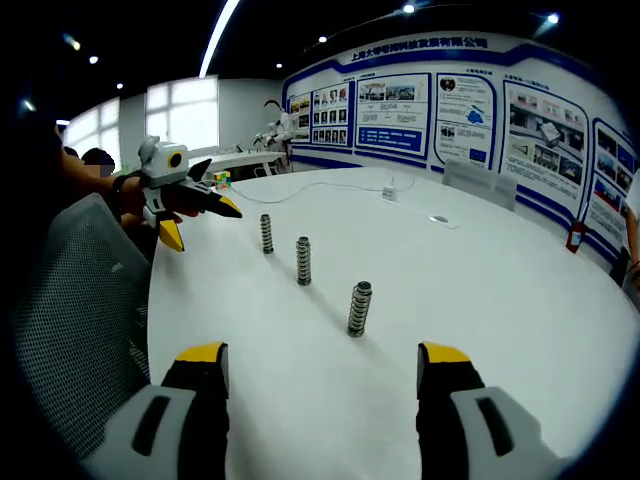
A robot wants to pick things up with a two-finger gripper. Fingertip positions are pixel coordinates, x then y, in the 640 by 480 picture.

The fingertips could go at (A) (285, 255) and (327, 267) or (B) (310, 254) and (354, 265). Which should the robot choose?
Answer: A

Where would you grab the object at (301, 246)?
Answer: [[288, 263], [319, 262]]

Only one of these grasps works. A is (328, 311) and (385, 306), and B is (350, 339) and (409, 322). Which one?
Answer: A

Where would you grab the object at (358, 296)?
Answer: [[346, 317], [370, 306]]

